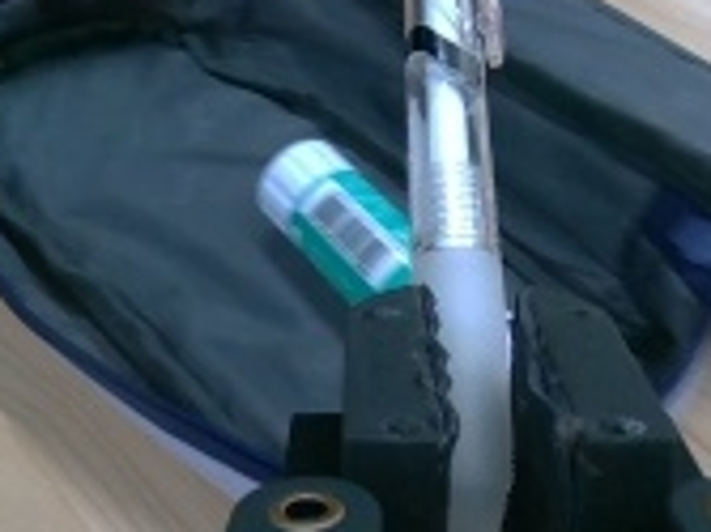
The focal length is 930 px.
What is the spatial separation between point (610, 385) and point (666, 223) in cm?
14.1

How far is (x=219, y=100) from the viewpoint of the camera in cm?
28.8

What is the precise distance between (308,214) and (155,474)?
0.07 m

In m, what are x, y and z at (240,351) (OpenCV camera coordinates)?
(-0.027, 0.020, 0.219)

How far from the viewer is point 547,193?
233 mm

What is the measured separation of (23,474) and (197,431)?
0.197 feet

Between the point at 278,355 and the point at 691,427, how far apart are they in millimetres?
100

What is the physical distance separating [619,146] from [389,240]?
0.06 metres

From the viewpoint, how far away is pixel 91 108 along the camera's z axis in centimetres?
28.1

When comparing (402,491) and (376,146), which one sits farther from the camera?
(376,146)

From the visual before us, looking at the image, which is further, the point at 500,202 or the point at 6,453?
the point at 500,202

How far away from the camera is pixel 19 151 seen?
0.858 feet

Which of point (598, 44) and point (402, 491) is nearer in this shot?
point (402, 491)

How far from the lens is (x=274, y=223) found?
242 mm

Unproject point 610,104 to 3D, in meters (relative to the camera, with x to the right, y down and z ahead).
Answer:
(0.059, -0.037, 0.214)

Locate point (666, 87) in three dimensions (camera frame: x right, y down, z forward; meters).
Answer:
(0.084, -0.048, 0.248)

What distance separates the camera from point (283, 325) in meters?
0.23

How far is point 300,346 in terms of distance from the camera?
0.22 metres

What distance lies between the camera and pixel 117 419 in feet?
0.73

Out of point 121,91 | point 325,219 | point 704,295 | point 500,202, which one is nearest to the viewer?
point 704,295

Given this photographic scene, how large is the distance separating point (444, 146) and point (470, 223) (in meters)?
0.02

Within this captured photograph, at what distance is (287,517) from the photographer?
0.07 meters

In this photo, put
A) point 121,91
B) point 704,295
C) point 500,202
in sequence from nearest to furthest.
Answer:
point 704,295
point 500,202
point 121,91
